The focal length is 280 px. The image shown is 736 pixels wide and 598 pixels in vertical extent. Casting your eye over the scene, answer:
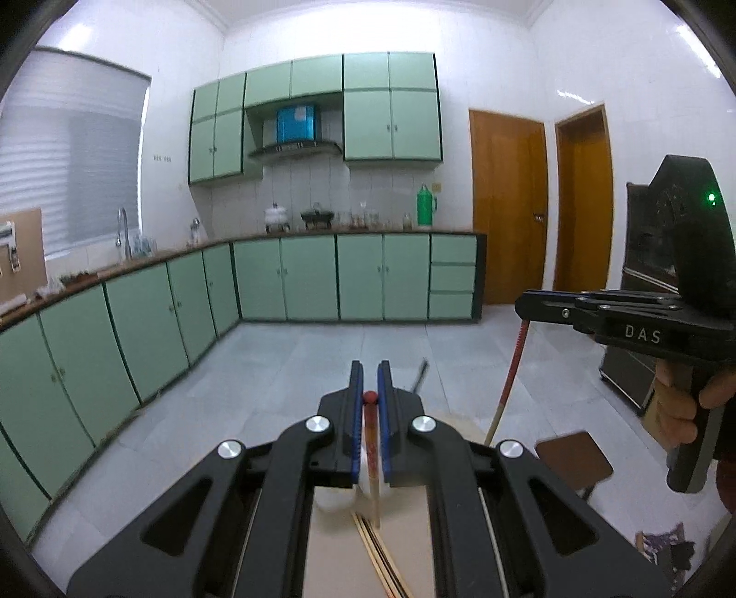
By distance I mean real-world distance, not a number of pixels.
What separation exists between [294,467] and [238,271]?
8.232ft

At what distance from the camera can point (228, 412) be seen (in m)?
1.238

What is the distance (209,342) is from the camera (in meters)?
1.863

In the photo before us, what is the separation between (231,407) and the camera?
1280mm

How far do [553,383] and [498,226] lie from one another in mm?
1710

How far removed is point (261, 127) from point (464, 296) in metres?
2.526

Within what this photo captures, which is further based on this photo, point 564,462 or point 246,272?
point 246,272

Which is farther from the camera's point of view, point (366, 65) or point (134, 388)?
point (366, 65)

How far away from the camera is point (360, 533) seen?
11.74 inches

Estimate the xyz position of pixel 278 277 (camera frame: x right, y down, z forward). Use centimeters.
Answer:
(-76.1, -20.7, 227.4)

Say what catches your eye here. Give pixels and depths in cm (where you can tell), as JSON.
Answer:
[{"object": "dark handle", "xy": [420, 374]}, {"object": "white utensil holder", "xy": [334, 499], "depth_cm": 33.6}, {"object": "brown stool", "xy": [574, 459], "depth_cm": 61.1}, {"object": "red-topped chopstick", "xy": [370, 442]}]

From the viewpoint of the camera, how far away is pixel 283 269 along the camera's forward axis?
7.390ft

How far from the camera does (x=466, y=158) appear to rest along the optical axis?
2.354 m

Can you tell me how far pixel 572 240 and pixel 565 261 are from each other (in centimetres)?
23.9

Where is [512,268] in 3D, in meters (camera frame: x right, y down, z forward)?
(1.482, -0.347, 2.657)

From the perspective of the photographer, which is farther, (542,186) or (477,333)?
(542,186)

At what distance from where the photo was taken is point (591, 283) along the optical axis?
6.635 ft

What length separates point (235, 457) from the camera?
0.205 feet
